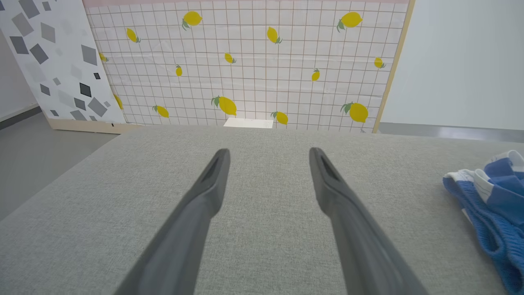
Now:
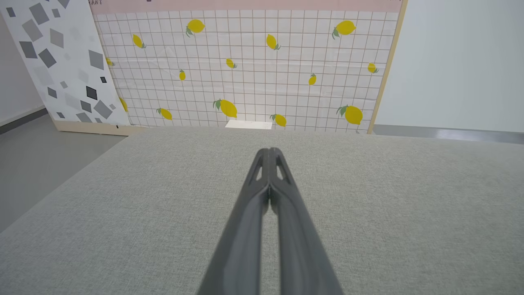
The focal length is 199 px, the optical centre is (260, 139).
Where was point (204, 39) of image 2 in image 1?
[201, 32]
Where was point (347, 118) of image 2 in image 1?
[351, 115]
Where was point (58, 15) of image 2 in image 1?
[48, 8]
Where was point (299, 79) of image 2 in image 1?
[301, 74]
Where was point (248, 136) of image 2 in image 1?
[247, 136]
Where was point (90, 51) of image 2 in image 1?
[83, 46]
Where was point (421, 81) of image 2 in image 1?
[429, 77]
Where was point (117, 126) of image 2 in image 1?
[112, 124]
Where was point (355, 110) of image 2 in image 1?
[360, 107]
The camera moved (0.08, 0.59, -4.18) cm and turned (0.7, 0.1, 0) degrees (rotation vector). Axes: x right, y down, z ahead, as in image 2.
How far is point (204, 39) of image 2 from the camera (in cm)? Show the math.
In image 1: (201, 32)
Lens distortion: small
Without the rotation = (201, 32) rotated by (-0.7, -0.1, 0) degrees = (201, 35)
Parallax in y = 35 - 39 = -4 px, too small to triangulate
Estimated depth ≈ 83.8 cm
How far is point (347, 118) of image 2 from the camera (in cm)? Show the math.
In image 1: (351, 115)
Lens distortion: small
Without the rotation = (351, 115) rotated by (-0.7, -0.1, 0) degrees = (350, 117)
Parallax in x = 350 - 347 = 3 px, too small to triangulate
Estimated depth ≈ 93.4 cm
